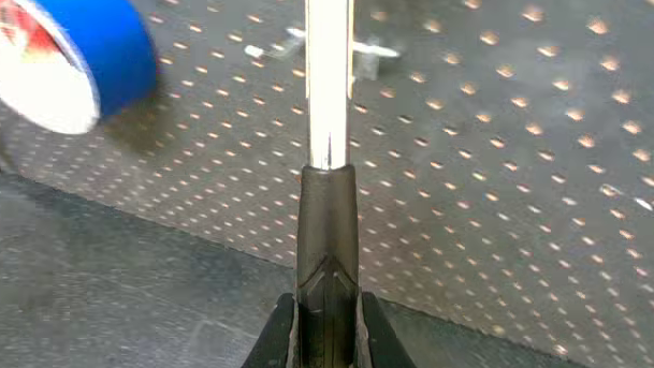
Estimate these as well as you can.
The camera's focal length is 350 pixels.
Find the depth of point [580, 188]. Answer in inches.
approximately 7.9 in
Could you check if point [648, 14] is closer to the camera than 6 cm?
no
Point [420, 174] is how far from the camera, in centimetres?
approximately 22.9 cm
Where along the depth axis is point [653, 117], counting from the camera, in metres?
approximately 0.166 m
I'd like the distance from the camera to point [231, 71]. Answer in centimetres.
approximately 22.2 cm
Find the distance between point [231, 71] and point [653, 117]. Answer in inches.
approximately 8.8 in
